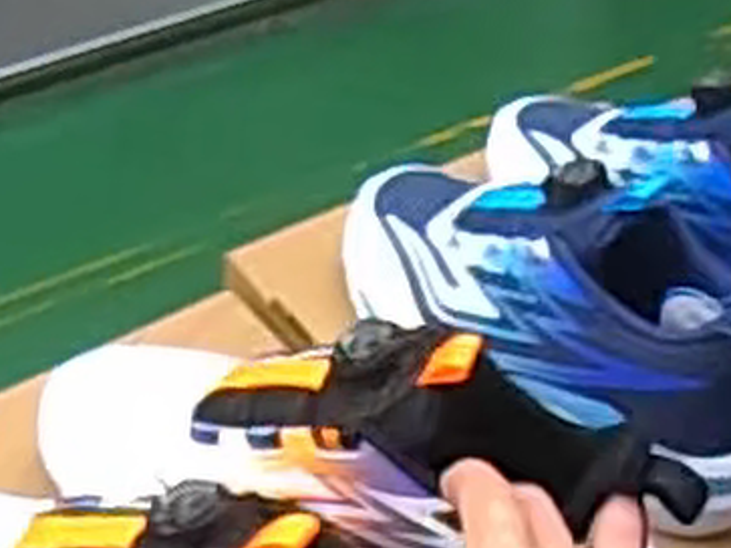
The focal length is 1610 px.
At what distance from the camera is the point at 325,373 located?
23.14 inches

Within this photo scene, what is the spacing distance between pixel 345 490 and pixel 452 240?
168 mm

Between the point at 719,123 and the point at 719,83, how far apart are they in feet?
0.062

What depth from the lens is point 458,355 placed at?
0.546 m

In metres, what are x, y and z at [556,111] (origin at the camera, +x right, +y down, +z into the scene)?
(0.096, -0.081, 0.798)

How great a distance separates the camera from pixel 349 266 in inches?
29.60

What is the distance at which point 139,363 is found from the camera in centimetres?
66.3

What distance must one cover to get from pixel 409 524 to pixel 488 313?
0.474 feet

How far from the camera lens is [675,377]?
0.632 metres

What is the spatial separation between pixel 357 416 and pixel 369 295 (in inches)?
7.52

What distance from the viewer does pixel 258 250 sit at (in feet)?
2.547

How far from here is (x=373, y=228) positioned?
29.42 inches

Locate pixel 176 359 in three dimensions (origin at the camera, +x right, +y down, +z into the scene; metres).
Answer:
(-0.077, 0.035, 0.662)

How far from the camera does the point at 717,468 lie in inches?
24.78

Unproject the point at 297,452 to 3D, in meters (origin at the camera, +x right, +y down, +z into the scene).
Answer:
(-0.024, 0.063, 0.573)

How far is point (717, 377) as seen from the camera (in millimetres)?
622

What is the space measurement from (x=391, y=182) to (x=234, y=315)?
9.7cm
